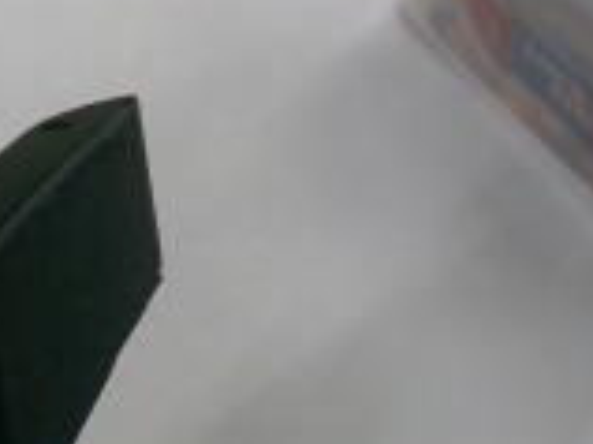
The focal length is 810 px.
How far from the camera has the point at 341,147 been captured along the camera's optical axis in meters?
0.172

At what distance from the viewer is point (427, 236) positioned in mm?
161

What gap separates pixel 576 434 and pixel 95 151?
9.8 centimetres

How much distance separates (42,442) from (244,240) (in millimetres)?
79

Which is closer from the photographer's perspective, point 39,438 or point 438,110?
point 39,438

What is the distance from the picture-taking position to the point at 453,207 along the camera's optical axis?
0.539 feet

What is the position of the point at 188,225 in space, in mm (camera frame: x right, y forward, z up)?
(-20, 162, 0)

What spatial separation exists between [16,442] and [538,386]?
96 mm

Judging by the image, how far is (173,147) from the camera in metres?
0.171

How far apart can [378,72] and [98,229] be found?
103mm

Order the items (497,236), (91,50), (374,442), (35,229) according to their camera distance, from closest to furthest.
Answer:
(35,229) → (374,442) → (497,236) → (91,50)

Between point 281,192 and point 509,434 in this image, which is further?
point 281,192

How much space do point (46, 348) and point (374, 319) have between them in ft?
0.256

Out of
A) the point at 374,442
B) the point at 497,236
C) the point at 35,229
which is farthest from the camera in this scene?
the point at 497,236

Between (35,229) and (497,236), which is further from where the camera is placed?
(497,236)

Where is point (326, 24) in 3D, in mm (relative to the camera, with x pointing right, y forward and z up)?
(7, 190, 47)

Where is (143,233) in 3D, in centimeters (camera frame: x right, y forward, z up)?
(-1.9, 10.8, -0.1)

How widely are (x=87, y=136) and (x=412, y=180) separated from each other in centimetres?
8.8

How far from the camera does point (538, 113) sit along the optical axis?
0.554 feet

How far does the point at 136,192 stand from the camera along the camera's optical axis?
0.340ft

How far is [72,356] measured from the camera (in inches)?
3.56

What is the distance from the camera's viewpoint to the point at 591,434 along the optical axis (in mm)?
141

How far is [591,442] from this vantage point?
0.140m
